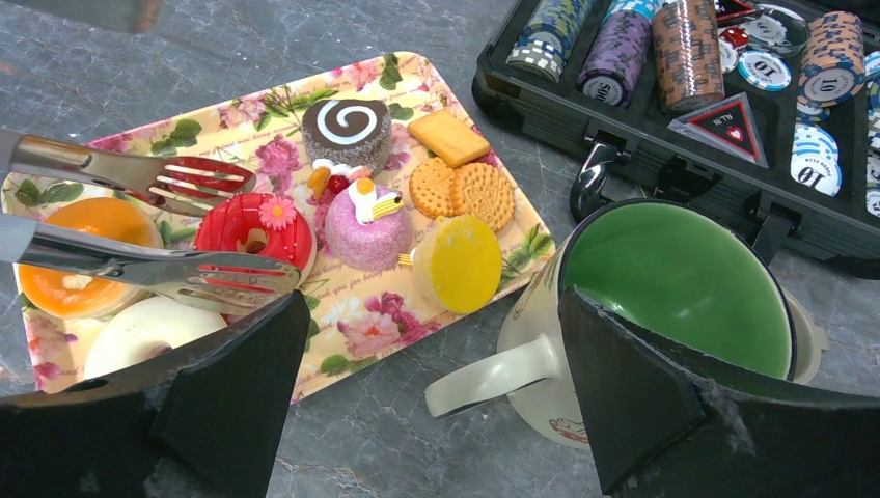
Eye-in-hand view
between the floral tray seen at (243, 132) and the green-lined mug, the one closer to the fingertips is the green-lined mug.
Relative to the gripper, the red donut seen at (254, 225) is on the left.
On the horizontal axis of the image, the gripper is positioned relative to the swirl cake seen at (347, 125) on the right.
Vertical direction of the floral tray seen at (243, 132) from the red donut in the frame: up
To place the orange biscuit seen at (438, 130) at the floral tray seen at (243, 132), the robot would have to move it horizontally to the left in the image.
